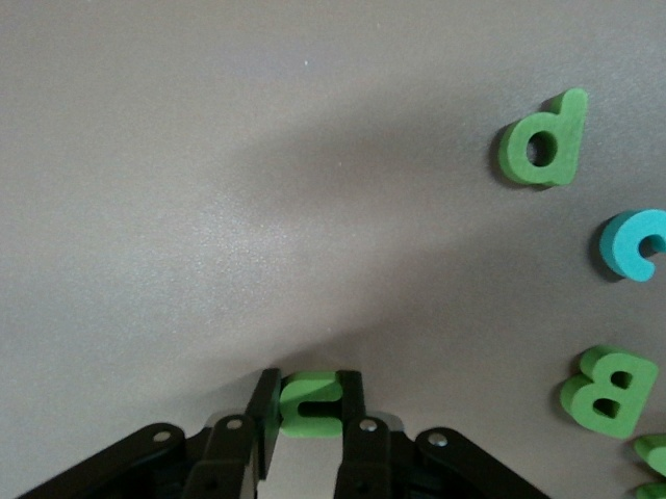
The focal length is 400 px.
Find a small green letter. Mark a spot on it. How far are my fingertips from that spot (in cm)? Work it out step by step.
Where the fingertips would meet: at (310, 406), depth ≈ 16.4 cm
Small green letter: at (605, 397), depth ≈ 14.6 cm
Ahead = object depth − fingertip depth = 14.6 − 16.4 = -1.8 cm
Right of the fingertips ≈ 10.9 cm
Down from the fingertips ≈ -1.0 cm
Total distance = √(ahead² + right² + down²) = √((-1.8)² + 10.9² + (-1.0)²) = 11.1 cm
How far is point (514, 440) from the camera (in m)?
0.157
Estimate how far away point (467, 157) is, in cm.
14.4
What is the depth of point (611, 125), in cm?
14.1
